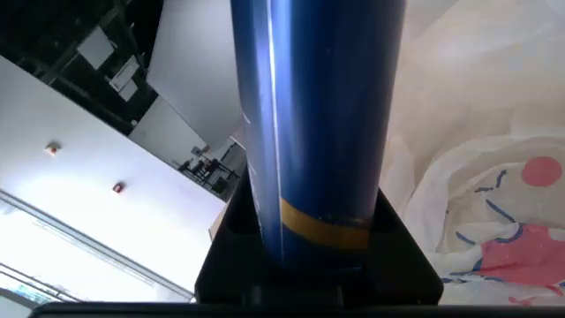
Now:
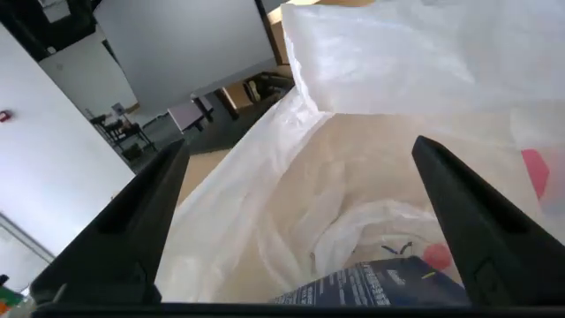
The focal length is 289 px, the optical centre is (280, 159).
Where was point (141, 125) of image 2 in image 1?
[219, 159]
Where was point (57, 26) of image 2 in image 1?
[131, 101]
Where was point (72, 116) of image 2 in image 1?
[164, 170]
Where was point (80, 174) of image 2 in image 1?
[185, 217]
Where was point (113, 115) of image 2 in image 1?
[194, 158]
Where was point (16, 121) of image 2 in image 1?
[127, 189]
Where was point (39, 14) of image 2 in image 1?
[117, 98]
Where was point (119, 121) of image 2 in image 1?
[200, 162]
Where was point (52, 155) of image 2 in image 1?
[159, 207]
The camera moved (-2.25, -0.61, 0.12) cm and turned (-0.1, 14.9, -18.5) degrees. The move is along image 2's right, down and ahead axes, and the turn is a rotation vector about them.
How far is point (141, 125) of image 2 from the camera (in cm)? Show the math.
Match in image 1: (219, 159)
Lens distortion: small
With the camera's turn undone = (219, 159) rotated by (0.1, -14.9, 18.5) degrees = (139, 124)
Shift in x = 139 − 141 = -2 px, too small to triangulate
Depth by eye ≈ 391.9 cm
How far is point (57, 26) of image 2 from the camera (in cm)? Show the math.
Match in image 1: (131, 101)
Lens distortion: small
With the camera's turn undone = (131, 101) rotated by (0.1, -14.9, 18.5) degrees = (54, 24)
Shift in x = 54 − 57 = -3 px, too small to triangulate
Depth by eye ≈ 364.4 cm
